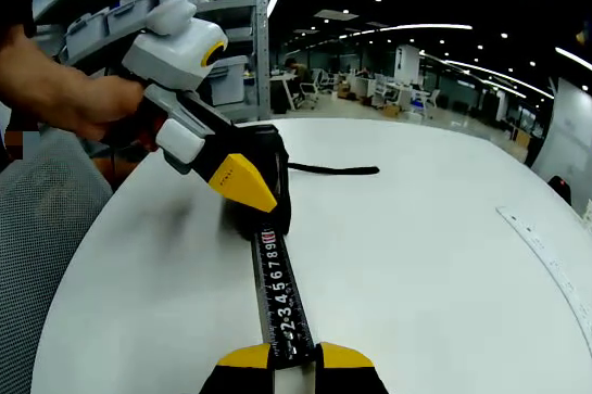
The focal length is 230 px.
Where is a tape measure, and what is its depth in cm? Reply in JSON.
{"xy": [287, 331], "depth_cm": 11.7}
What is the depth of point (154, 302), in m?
0.149
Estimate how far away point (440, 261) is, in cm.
18.2
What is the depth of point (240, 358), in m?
0.084
